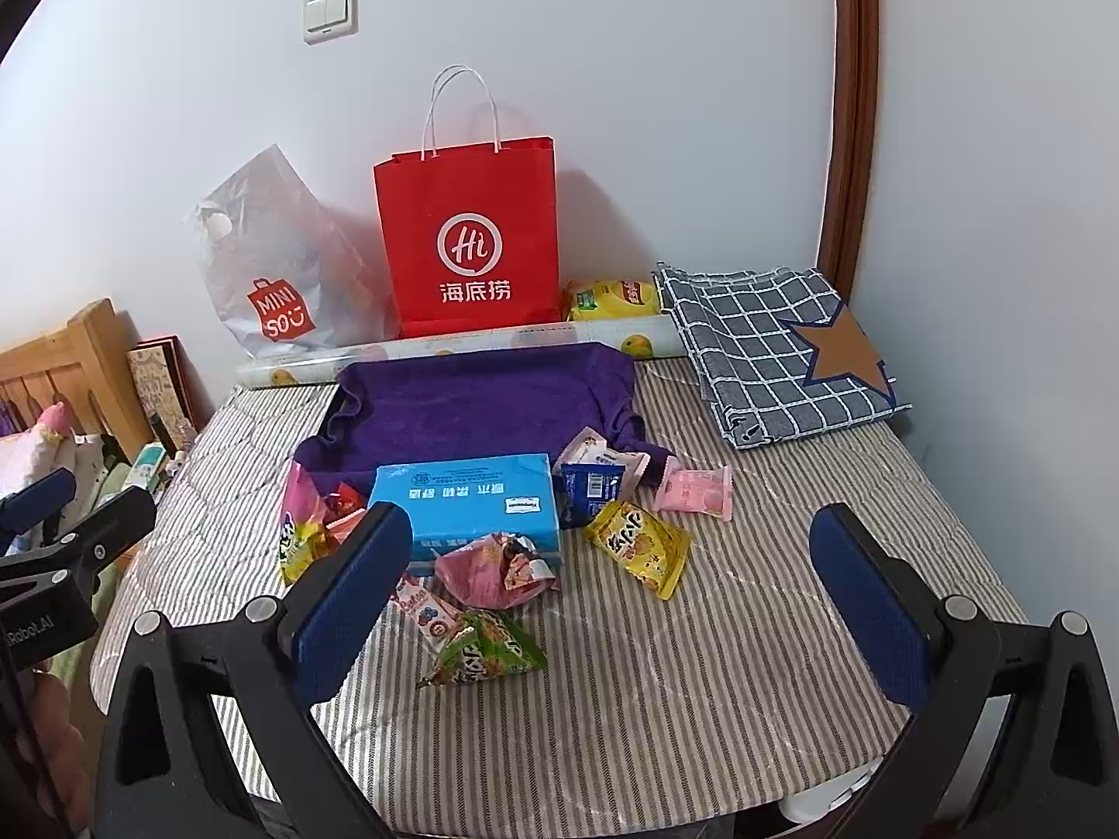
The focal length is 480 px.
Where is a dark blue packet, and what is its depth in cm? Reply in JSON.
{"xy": [591, 487], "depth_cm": 39.6}
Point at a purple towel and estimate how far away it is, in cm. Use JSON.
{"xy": [488, 404], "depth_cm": 54.8}
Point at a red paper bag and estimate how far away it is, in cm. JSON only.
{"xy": [466, 218], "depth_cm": 55.2}
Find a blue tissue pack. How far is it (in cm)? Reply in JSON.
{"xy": [454, 504], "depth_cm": 34.6}
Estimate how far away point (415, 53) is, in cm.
52.6
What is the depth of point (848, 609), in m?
0.086
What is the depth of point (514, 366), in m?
0.587
